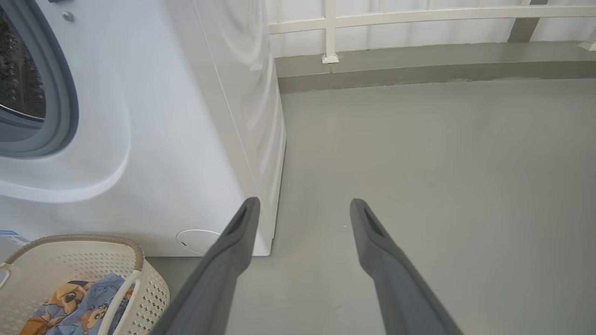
Of the surface at 357,191 and the surface at 491,257, the more distant from the viewpoint is the surface at 357,191.
Measured in 3D, the distance from the surface at 491,257 to the surface at 452,35 is 39.7 inches.
The camera sees the surface at 345,176 at a depth of 23.5 inches.
Of the surface at 452,35 and the surface at 190,198, the camera is closer to the surface at 190,198.
As the crow flies, the surface at 345,176 to the surface at 396,158 is 6.0 inches.
The image puts the surface at 396,158 at a depth of 24.5 inches.
The surface at 489,239 appears at a camera distance of 17.0 inches.
Measured in 3D, the distance from the surface at 489,239 to the surface at 190,198 is 21.2 inches.
